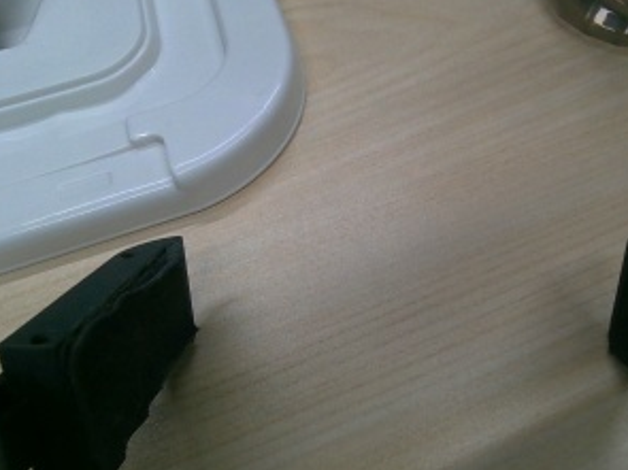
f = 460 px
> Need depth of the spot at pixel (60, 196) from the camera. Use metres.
0.11 metres
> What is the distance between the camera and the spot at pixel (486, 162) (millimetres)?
117 millimetres
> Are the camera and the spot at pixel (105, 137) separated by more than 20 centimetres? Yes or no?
no
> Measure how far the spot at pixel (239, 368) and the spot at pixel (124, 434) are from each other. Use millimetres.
31 millimetres
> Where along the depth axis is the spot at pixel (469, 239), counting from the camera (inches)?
4 inches
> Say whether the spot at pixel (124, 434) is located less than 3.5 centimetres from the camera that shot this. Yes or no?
no
